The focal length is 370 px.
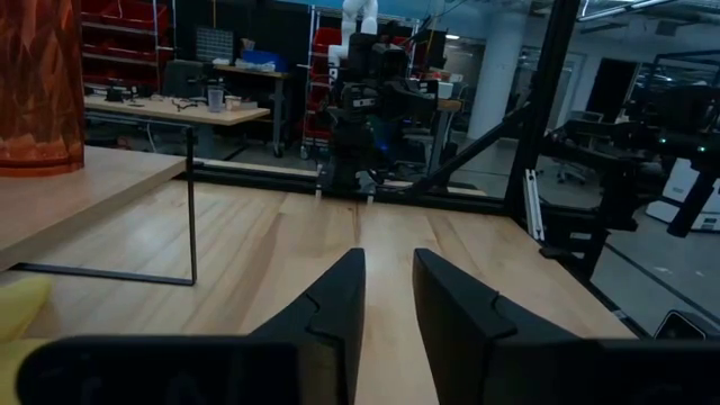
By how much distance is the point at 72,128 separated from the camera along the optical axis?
0.960 feet

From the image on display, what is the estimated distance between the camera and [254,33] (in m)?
3.792

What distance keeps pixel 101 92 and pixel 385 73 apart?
8.548 ft

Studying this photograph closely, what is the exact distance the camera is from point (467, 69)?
4.515m

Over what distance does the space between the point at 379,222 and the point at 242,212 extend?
0.236 metres

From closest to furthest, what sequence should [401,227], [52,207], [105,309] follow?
[52,207] → [105,309] → [401,227]

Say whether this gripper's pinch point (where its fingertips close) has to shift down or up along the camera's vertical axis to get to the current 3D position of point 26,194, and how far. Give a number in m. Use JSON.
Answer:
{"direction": "up", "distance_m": 0.027}

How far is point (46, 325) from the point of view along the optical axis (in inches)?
12.54

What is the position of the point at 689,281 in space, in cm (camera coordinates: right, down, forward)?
(235.5, 54.8, 259.9)

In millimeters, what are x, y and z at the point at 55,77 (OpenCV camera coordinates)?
(-233, -98, 274)

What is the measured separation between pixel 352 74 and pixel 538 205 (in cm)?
44.0

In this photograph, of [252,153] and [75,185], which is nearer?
[75,185]

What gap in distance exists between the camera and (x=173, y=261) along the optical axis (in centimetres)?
44.0

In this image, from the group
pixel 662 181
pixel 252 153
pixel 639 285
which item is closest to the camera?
pixel 662 181

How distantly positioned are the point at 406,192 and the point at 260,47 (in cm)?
365.2

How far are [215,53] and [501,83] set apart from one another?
3351 mm

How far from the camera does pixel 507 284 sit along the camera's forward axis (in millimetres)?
483

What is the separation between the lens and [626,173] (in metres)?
0.769

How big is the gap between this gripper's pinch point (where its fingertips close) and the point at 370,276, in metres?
0.360

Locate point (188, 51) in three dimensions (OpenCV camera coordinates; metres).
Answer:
(-1.852, -1.645, 3.840)

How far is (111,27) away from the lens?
12.573ft

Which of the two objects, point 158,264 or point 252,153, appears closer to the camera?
point 158,264

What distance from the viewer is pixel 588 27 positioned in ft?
14.460

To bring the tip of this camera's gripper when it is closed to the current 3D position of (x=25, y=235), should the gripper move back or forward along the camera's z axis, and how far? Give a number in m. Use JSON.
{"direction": "forward", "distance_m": 0.081}

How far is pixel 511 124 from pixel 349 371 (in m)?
0.756

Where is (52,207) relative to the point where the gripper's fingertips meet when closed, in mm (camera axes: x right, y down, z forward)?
(-202, -18, 112)

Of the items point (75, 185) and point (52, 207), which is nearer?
point (52, 207)
